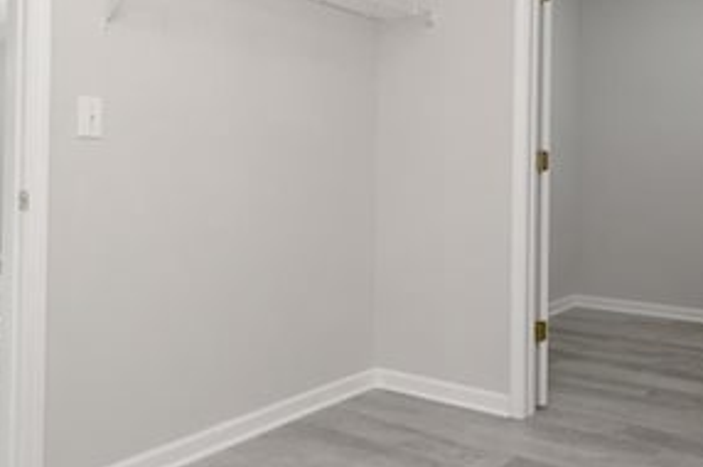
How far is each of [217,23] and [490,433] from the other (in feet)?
6.19

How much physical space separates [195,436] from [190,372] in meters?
0.23

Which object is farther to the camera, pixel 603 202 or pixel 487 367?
pixel 603 202

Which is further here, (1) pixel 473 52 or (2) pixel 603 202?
(2) pixel 603 202

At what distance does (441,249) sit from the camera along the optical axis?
337cm

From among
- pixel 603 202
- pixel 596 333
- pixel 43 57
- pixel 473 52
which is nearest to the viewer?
pixel 43 57

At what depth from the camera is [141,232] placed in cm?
247

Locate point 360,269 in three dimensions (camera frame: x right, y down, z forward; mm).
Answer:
(43, 156, 3501)

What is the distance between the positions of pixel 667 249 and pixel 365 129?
9.93 ft

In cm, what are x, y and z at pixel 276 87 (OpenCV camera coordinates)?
(-30, -59, 296)

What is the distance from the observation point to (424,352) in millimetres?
3454

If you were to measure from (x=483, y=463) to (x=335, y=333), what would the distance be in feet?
3.08

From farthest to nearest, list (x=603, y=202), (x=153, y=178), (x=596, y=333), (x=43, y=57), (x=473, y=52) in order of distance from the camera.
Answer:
(x=603, y=202), (x=596, y=333), (x=473, y=52), (x=153, y=178), (x=43, y=57)

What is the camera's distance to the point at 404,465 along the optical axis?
105 inches

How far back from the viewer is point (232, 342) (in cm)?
287

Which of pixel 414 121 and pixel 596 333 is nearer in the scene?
pixel 414 121

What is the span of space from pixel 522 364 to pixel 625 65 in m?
3.28

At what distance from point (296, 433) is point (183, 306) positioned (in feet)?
2.36

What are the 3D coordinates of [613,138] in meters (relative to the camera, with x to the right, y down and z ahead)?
(2.01, -0.74, 5.62)

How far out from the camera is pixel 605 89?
5636mm

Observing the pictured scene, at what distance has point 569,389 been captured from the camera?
141 inches

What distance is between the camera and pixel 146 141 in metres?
2.45

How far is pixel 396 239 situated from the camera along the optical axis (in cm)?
351
